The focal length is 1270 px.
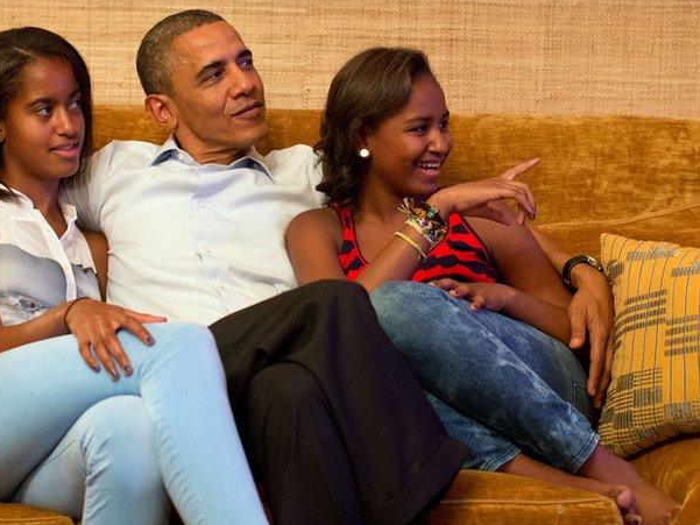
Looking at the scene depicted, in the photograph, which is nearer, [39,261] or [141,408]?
[141,408]

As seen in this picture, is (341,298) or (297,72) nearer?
(341,298)

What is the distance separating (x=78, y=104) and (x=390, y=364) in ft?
2.66

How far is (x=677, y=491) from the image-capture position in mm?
1820

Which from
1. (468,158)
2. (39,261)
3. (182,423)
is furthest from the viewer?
(468,158)

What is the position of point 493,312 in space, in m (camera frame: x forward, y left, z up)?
(2.09, -0.23, -0.08)

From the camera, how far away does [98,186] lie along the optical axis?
232cm

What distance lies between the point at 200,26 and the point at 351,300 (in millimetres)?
805

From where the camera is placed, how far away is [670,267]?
2.06 m

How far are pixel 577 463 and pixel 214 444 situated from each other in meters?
0.56

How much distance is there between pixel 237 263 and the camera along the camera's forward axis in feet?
7.32

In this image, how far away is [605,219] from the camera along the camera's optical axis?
2.43 m

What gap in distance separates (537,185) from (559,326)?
1.28 feet

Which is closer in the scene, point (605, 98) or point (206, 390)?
point (206, 390)

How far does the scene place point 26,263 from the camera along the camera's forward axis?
2.04 metres

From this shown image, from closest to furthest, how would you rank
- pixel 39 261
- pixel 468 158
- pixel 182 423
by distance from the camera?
pixel 182 423 → pixel 39 261 → pixel 468 158

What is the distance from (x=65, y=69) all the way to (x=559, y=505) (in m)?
1.11

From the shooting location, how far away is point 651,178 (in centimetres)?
244

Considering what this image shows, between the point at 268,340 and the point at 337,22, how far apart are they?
1.16m

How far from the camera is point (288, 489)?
1.64 metres

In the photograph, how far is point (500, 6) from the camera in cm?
275

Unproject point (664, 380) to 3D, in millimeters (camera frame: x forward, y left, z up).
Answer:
(1963, -482, -180)

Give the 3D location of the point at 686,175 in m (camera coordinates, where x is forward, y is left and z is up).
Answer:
(2.44, -0.64, 0.17)
